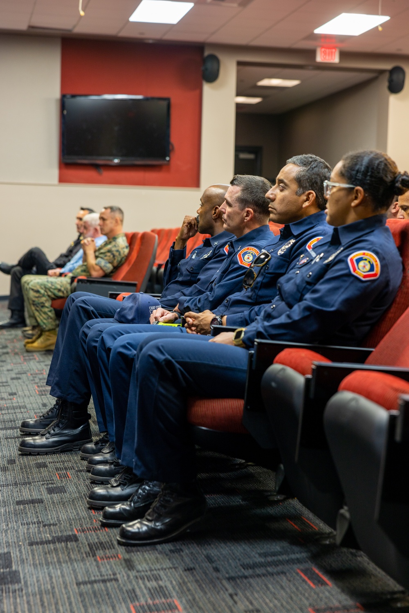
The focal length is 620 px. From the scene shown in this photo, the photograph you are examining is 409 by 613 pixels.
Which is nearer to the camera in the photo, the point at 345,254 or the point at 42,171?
the point at 345,254

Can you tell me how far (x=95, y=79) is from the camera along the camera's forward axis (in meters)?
7.71

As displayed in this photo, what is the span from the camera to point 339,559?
1.58 metres

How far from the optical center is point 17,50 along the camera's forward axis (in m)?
7.52

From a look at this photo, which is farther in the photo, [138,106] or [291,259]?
[138,106]

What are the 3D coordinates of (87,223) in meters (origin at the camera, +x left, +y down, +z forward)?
(1.00, -0.71, 5.28)

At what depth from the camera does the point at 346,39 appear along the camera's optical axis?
24.1ft

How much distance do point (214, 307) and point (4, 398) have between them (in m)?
1.47

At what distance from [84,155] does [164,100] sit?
123 centimetres

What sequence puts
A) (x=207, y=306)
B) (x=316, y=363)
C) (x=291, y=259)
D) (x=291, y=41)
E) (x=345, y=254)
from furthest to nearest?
(x=291, y=41) > (x=207, y=306) > (x=291, y=259) > (x=345, y=254) > (x=316, y=363)

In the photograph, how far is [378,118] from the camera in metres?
8.40

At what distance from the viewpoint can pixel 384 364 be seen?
1.48m

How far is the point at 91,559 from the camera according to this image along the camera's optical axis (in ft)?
5.17

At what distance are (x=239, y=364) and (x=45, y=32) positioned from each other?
688 centimetres

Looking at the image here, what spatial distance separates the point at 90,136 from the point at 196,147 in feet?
4.46

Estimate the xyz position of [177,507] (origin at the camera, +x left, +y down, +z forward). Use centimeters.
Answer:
(7, 55, 168)

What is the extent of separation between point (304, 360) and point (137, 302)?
132cm

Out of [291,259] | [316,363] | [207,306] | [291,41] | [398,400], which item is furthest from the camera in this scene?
[291,41]

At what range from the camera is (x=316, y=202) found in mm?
2092

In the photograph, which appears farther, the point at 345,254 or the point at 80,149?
the point at 80,149

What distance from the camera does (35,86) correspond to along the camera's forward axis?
760cm

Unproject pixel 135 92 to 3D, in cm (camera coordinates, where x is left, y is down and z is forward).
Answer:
(88, -272, 782)

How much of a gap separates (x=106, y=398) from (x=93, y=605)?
87cm
